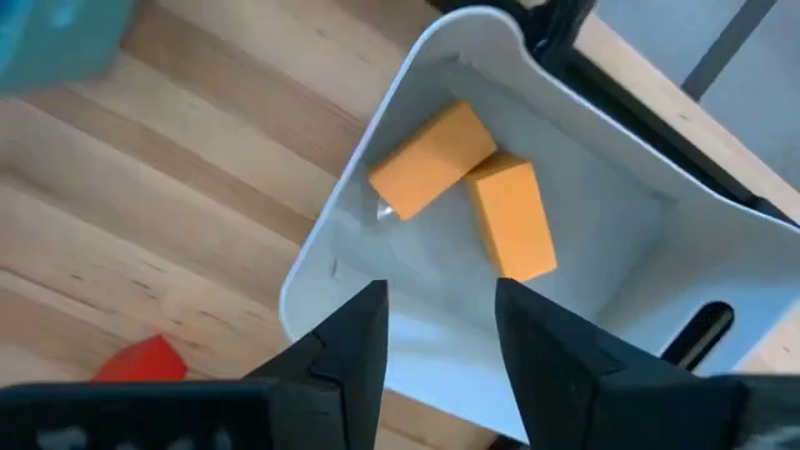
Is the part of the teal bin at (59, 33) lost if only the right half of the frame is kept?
yes
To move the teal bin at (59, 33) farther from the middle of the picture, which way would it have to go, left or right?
left
